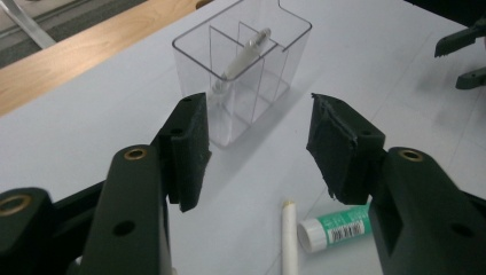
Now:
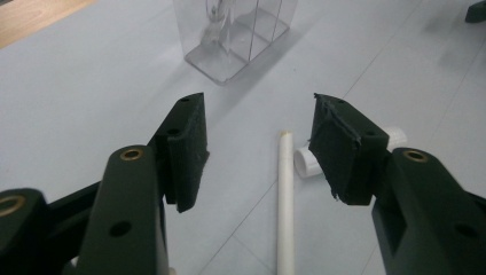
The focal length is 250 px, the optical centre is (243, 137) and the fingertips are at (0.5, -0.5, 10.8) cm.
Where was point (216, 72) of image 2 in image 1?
[218, 136]
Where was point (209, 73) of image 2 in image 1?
[211, 137]
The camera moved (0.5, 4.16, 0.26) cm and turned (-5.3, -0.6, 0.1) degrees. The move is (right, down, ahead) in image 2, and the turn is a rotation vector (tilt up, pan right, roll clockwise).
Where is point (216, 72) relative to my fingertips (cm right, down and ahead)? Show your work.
Same point in image 1: (218, 136)
Lens distortion: small
Without the rotation = (218, 136) rotated by (5.3, 0.6, -0.1) degrees = (221, 113)
Shift in y = 113 - 72 = 41 px
Pixels from centre = 113 - 137 = -24 px
Depth = (focal length * move down - pixels from centre * move ahead) / shift = (250 * 4.16 - (-24) * 0.26) / 41 = (1040 - (-6.24)) / 41 = 1046.24 / 41 = 25.5 cm
Right of the camera = (x - centre x) * depth / focal length = (216 - 243) * 25.5 / 250 = -2.8 cm
Down from the camera = (y - centre y) * depth / focal length = (72 - 137) * 25.5 / 250 = -6.6 cm
Offset = (right, down, depth) - fingertips = (-2.8, -6.6, 25.5) - (0.5, -0.5, 10.8) = (-3.3, -6.1, 14.7) cm
Between the fingers? no
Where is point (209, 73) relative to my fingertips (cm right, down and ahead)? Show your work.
Same point in image 1: (211, 137)
Lens distortion: small
Without the rotation = (211, 137) rotated by (5.3, 0.6, -0.1) degrees = (214, 114)
Shift in y = 114 - 73 = 41 px
Pixels from centre = 114 - 137 = -23 px
Depth = (focal length * move down - pixels from centre * move ahead) / shift = (250 * 4.16 - (-23) * 0.26) / 41 = (1040 - (-5.98)) / 41 = 1045.98 / 41 = 25.5 cm
Right of the camera = (x - centre x) * depth / focal length = (209 - 243) * 25.5 / 250 = -3.5 cm
Down from the camera = (y - centre y) * depth / focal length = (73 - 137) * 25.5 / 250 = -6.5 cm
Offset = (right, down, depth) - fingertips = (-3.5, -6.5, 25.5) - (0.5, -0.5, 10.8) = (-4.0, -6.0, 14.7) cm
Between the fingers? no
